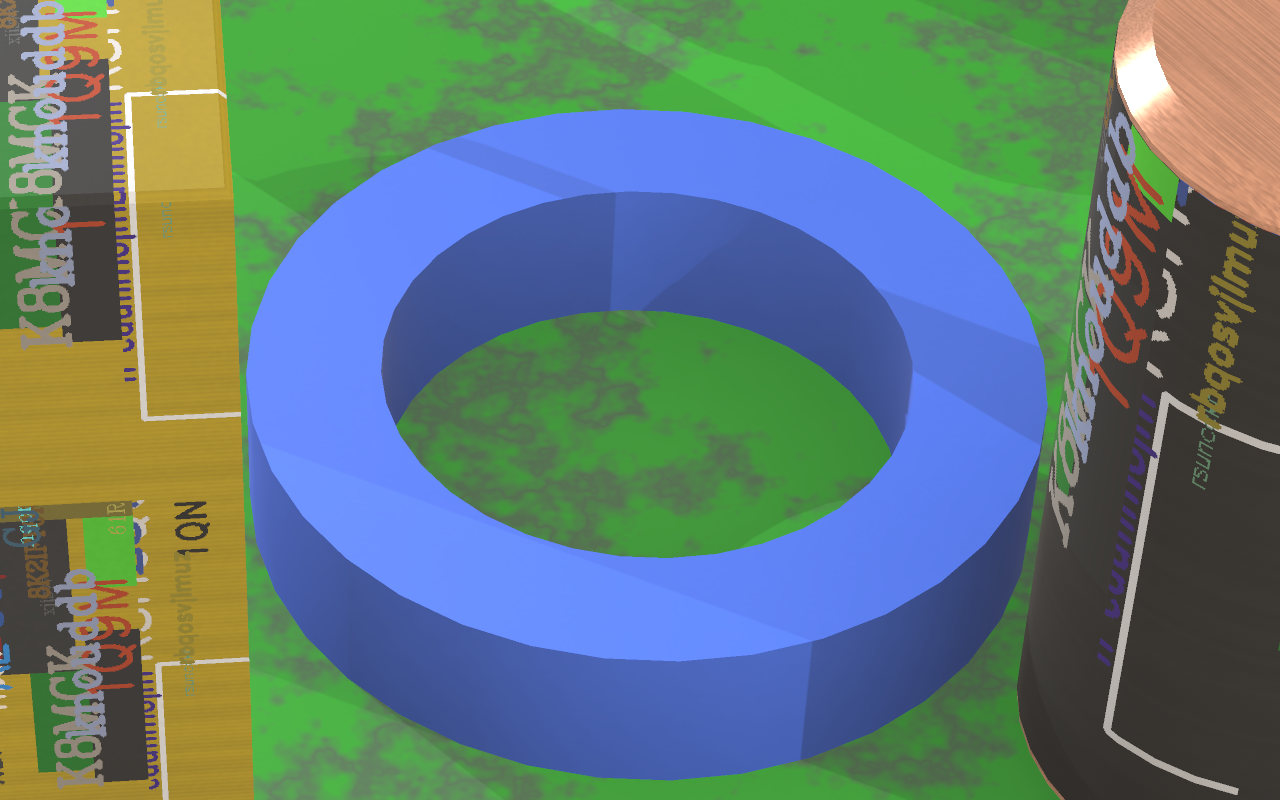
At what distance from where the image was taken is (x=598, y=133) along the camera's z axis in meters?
0.636

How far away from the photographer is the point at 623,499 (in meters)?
0.614

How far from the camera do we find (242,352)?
2.078 ft

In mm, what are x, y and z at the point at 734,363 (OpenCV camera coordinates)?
(14, -6, 636)

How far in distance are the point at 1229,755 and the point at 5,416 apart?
0.196 meters

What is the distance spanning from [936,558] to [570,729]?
5.5 centimetres

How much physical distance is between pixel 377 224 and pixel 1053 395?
4.14 inches

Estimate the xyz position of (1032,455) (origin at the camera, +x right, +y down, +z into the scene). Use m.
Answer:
(0.055, 0.008, 0.590)

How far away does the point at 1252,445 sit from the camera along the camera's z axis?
1.662 feet

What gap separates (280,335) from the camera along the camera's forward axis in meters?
0.601

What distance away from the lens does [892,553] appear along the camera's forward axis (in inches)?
22.64

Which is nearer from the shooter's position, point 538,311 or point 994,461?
point 994,461

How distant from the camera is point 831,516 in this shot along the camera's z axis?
0.580 meters

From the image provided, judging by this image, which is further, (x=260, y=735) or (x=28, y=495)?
(x=260, y=735)

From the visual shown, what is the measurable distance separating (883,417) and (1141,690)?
9.2 cm

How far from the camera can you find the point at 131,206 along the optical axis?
39.3cm

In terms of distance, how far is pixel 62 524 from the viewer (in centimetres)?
42.1

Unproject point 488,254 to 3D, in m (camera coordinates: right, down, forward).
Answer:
(-0.023, -0.022, 0.625)

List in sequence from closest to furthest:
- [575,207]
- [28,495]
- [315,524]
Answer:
[28,495]
[315,524]
[575,207]

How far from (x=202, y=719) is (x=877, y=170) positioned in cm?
21.7

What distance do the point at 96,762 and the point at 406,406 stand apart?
0.185 m

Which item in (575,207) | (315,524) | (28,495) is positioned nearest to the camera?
(28,495)

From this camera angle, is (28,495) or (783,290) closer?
(28,495)
